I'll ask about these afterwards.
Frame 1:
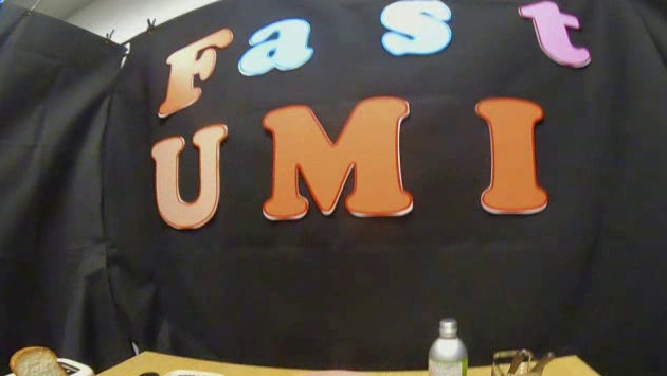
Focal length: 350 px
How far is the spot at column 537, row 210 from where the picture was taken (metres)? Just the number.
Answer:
0.707
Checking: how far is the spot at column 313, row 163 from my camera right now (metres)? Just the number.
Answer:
0.875
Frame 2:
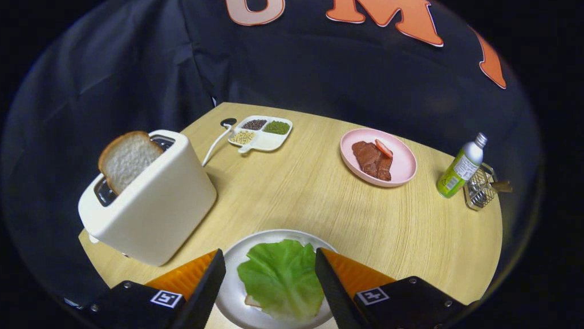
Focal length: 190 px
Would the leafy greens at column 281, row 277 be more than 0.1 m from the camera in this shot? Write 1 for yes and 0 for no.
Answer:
1
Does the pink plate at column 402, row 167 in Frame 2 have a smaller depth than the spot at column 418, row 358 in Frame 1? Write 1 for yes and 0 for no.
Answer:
1
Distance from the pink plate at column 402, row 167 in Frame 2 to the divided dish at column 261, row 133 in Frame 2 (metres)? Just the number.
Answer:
0.384
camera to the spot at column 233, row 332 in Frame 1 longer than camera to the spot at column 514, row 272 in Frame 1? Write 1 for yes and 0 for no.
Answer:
1
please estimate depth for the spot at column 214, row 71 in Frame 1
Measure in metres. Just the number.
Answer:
1.063
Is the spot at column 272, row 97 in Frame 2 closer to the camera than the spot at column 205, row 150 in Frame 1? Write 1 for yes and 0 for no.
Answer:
1
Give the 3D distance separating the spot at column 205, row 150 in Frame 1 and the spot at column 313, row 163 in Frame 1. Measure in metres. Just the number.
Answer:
0.362
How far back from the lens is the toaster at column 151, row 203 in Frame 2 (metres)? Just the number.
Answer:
0.184
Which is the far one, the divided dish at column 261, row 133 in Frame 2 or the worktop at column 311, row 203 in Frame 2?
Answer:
divided dish
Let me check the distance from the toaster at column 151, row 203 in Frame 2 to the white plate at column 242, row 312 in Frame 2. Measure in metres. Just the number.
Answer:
0.215
